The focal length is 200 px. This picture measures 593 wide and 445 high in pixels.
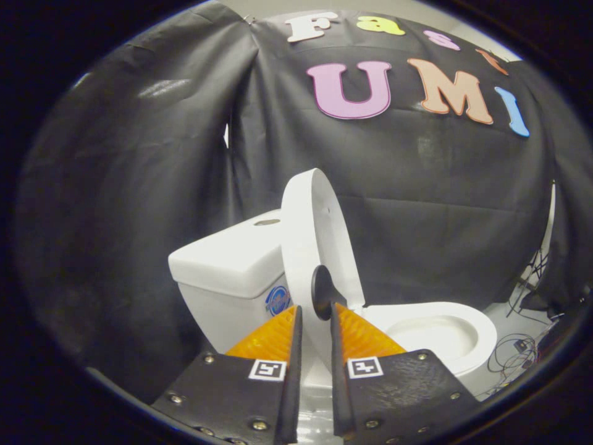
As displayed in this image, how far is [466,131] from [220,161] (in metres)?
0.888

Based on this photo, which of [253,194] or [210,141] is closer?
[210,141]

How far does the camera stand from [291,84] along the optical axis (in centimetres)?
65.1

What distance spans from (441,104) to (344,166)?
487 mm

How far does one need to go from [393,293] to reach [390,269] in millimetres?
128

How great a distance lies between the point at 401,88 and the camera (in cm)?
50.7

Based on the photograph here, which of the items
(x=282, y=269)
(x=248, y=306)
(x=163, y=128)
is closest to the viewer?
(x=248, y=306)

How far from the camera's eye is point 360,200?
680mm

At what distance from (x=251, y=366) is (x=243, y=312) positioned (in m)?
0.125

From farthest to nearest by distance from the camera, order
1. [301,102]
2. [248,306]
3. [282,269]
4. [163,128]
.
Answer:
1. [301,102]
2. [163,128]
3. [282,269]
4. [248,306]

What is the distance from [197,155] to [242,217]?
27.1cm

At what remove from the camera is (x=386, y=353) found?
0.234ft

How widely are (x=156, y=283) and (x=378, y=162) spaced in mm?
818

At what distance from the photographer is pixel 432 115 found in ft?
1.682

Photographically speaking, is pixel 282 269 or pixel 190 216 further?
pixel 190 216

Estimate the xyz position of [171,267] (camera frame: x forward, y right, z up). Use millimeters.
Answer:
(191, -142, -55)

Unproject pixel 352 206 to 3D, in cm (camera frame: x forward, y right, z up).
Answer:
(69.3, 19.6, 6.7)

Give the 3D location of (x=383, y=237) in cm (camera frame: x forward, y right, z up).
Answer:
(67.8, 31.0, -5.8)

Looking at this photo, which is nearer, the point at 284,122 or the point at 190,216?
the point at 190,216

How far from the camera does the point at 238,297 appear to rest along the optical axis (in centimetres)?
17.3

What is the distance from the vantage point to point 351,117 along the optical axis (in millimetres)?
626

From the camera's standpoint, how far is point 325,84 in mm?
607

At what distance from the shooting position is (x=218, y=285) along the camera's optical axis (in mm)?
175
